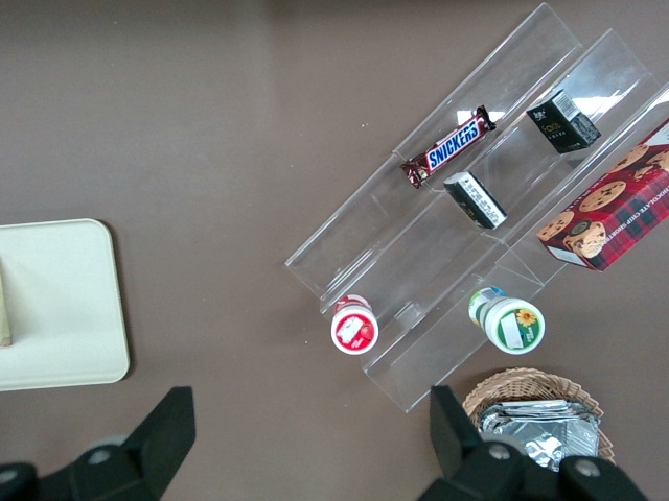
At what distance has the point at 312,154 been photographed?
598 mm

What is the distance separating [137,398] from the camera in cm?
64.3

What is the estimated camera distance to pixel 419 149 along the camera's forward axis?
59.3cm

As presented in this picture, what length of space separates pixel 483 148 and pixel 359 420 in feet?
1.443

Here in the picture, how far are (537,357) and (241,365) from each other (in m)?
0.445

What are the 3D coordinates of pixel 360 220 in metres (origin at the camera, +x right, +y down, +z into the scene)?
(0.028, -0.039, 0.608)

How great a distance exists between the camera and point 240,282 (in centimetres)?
61.8

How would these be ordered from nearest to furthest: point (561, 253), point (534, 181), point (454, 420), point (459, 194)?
point (454, 420)
point (561, 253)
point (459, 194)
point (534, 181)

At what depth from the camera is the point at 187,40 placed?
581mm

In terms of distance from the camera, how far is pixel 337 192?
1.981 feet

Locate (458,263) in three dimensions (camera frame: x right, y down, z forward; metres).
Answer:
(0.172, 0.024, 0.609)

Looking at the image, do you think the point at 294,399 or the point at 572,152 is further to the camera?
the point at 294,399

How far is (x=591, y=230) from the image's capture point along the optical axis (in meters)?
0.373

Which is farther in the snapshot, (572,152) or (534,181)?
(534,181)

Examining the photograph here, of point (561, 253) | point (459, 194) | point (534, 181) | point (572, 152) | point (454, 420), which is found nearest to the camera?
point (454, 420)

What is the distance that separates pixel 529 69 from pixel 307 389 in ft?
1.843

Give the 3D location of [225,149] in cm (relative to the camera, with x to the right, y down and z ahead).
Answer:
(-16.6, -14.1, 59.6)

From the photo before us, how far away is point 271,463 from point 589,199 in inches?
22.58

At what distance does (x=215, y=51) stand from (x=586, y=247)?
525mm

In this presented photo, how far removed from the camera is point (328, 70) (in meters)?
0.585

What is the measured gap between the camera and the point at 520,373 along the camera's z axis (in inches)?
23.70

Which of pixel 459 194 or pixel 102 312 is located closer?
pixel 459 194

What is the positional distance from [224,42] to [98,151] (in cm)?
23.9
